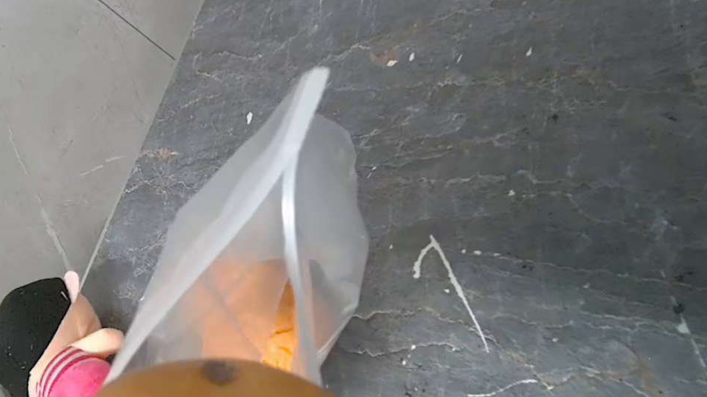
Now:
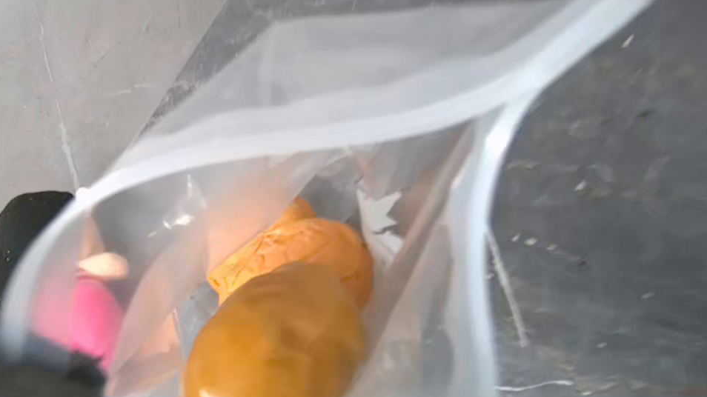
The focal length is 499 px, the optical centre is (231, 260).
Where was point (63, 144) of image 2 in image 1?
[47, 229]
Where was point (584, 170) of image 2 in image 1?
[512, 177]
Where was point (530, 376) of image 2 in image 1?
[498, 380]
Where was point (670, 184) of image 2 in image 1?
[588, 178]
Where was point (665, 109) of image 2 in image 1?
[571, 109]
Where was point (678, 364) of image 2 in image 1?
[624, 346]
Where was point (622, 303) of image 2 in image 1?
[566, 296]
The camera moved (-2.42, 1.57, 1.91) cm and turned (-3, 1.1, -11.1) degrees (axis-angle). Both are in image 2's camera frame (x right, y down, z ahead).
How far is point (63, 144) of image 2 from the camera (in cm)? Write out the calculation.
Match in image 1: (47, 229)
Lens distortion: small, but non-square pixels can throw off triangulation
Estimated depth ≈ 56.6 cm
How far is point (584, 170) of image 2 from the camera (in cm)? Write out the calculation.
Match in image 1: (512, 177)
Lens distortion: small
Without the rotation = (512, 177) rotated by (3, -1.1, 11.1) degrees = (515, 206)
Disparity in x = 515 - 584 = -69 px
Pixels from centre = 515 - 231 = 284 px
Depth = (focal length × move right - pixels from centre × move ahead) / disparity = (499 × (-2.42) - 284 × 1.91) / (-69) = (-1207.58 - 542.44) / (-69) = -1750.02 / (-69) = 25.4 cm
